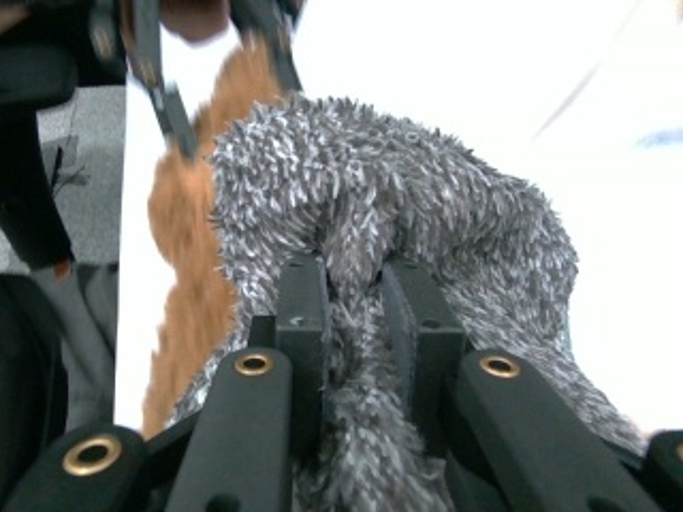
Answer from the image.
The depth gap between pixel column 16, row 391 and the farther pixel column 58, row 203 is 0.953 meters.
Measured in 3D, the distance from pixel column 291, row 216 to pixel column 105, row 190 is 1.362 meters.
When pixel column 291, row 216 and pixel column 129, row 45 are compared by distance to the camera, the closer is pixel column 291, row 216.
